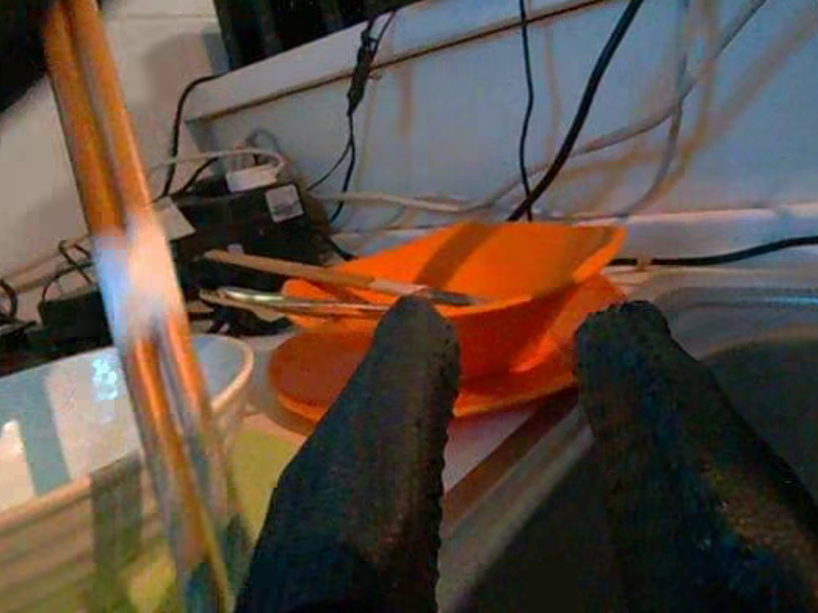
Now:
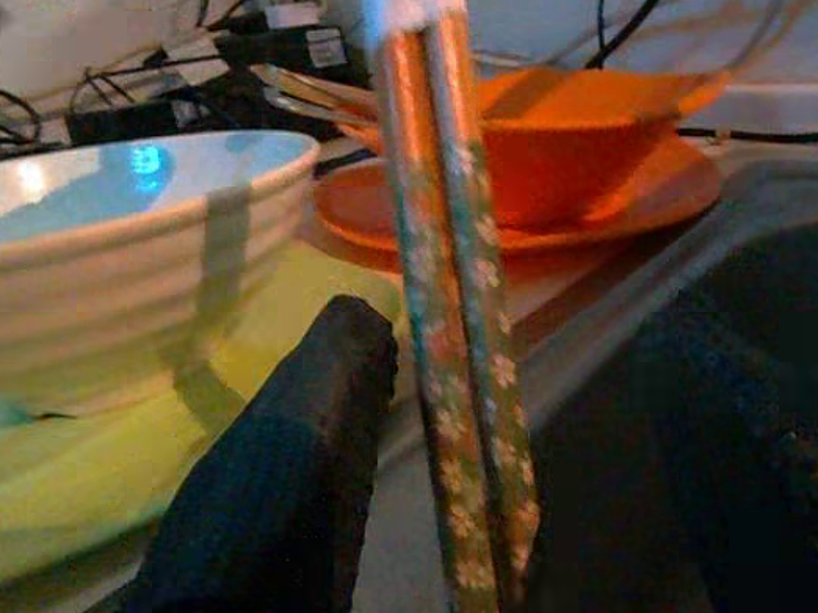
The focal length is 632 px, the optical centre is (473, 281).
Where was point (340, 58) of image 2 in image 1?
[297, 211]
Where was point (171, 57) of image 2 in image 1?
hidden
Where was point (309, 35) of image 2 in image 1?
[268, 194]
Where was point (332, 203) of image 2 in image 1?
[287, 373]
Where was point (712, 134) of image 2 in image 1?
[634, 262]
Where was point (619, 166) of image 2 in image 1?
[536, 325]
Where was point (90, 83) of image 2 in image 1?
[63, 254]
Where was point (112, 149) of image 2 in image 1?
[75, 362]
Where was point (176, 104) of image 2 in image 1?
hidden
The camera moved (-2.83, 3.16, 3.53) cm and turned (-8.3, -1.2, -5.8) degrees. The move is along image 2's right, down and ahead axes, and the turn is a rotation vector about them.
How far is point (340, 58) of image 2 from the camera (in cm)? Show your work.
In image 1: (297, 211)
Lens distortion: small
With the camera's turn undone = (297, 211) rotated by (8.3, 1.2, 5.8) degrees = (319, 100)
Shift in y = 100 - 58 = 42 px
Pixels from centre = 100 - 281 = -181 px
Depth = (focal length × move down - pixels from centre × move ahead) / shift = (632 × 3.16 - (-181) × 3.53) / 42 = (1997.12 - (-638.93)) / 42 = 2636.05 / 42 = 62.8 cm
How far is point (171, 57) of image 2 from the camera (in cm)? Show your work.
In image 1: hidden, so can't triangulate
Depth ≈ 60.6 cm
